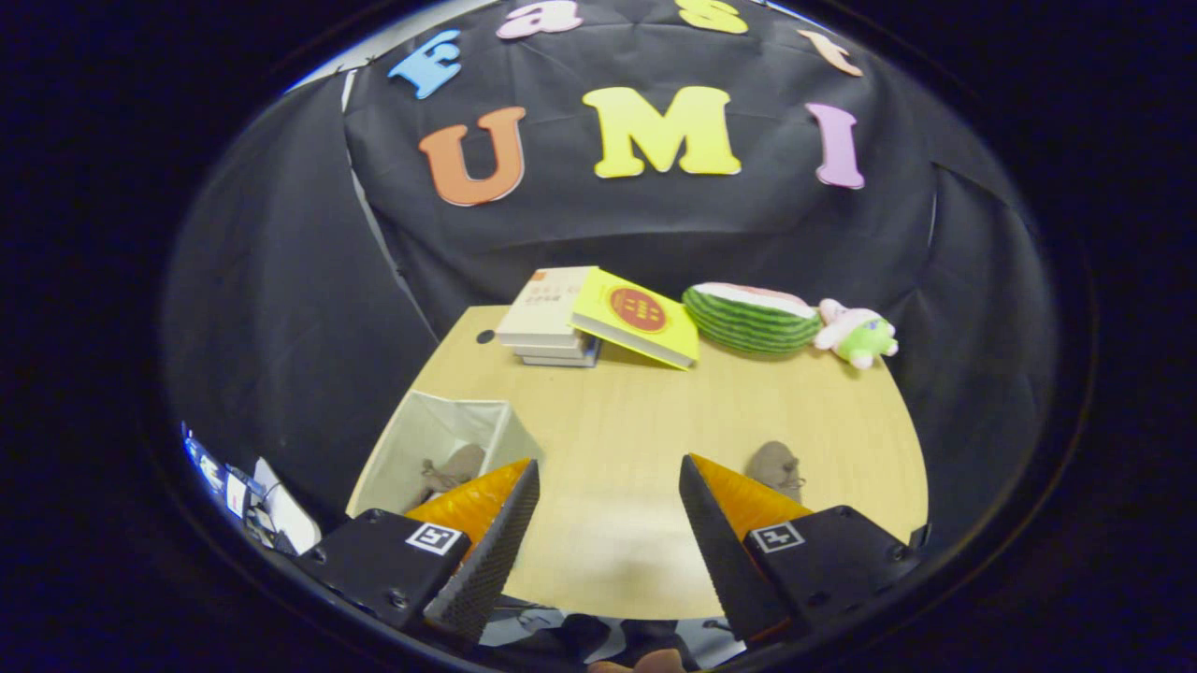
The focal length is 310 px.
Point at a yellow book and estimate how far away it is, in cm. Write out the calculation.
Position in the image: (636, 317)
Edges: (578, 294), (698, 345)
Apparent size = √((698 − 578)² + (345 − 294)²) = 130 px
Physical size ≈ 26.4 cm
Distance from the camera = focal length × physical size / apparent size = 310 × 26.4 / 130 = 63.0 cm
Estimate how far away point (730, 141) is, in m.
0.51
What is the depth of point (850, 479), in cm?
33.0
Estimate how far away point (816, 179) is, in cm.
51.4
